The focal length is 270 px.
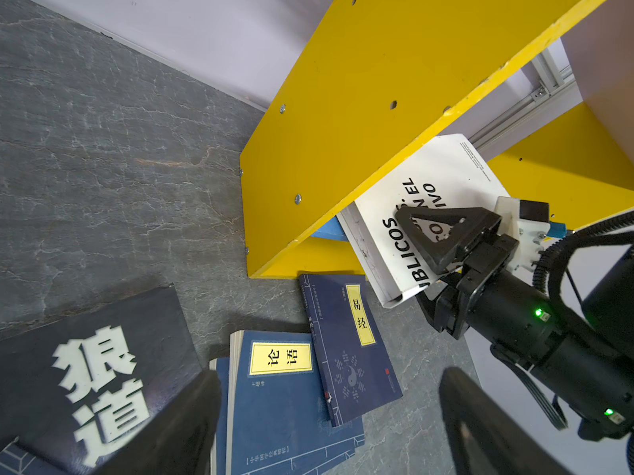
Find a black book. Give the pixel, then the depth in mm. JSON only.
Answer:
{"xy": [76, 370], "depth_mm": 229}

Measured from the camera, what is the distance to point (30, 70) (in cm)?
31.7

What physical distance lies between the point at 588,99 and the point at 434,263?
19.27 inches

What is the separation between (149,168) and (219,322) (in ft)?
0.68

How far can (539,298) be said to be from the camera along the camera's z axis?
203mm

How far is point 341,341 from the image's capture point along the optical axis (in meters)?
0.39

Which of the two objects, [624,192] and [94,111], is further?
[624,192]

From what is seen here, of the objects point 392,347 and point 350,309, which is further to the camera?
point 392,347

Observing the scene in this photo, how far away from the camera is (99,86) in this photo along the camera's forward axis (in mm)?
357

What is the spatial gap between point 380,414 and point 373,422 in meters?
0.02

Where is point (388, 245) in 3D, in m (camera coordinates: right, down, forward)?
(0.069, 0.007, 0.255)

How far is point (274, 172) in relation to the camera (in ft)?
1.12

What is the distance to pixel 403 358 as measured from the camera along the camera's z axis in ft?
1.61

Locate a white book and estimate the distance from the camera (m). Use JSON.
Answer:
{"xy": [450, 176], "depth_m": 0.329}

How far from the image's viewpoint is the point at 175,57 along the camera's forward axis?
0.46m

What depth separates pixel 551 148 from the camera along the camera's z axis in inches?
19.92

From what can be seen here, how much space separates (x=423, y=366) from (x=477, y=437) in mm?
505

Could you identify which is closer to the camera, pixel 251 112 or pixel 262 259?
pixel 262 259

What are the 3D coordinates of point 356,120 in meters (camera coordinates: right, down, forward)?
(0.034, -0.095, 0.229)
